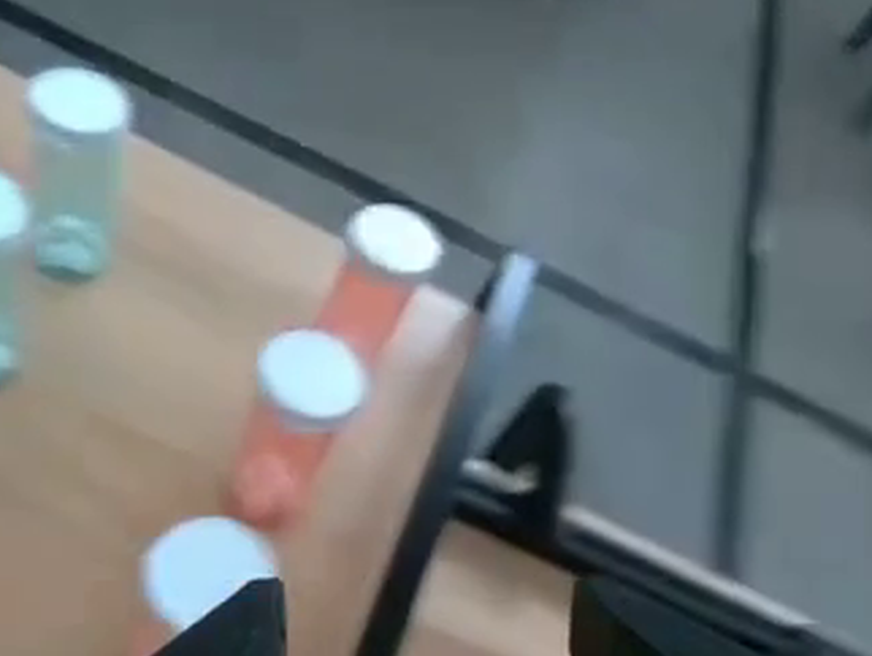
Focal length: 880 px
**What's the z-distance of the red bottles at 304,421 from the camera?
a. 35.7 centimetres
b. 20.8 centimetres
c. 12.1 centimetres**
b

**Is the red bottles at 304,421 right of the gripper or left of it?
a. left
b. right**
a

